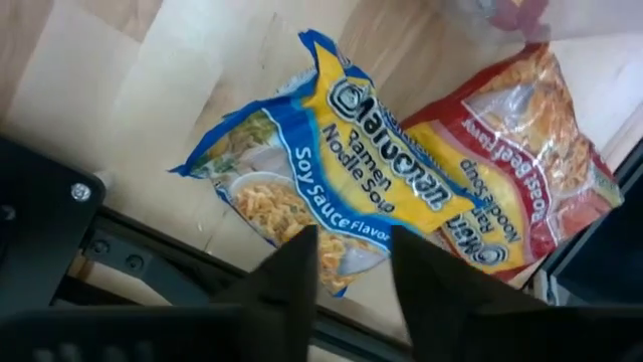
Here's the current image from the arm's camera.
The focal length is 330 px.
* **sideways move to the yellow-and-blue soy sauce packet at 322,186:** 1.2 cm left
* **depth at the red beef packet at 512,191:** 16.4 cm
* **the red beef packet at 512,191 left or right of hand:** right
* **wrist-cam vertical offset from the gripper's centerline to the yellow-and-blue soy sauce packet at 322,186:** 0.4 cm up
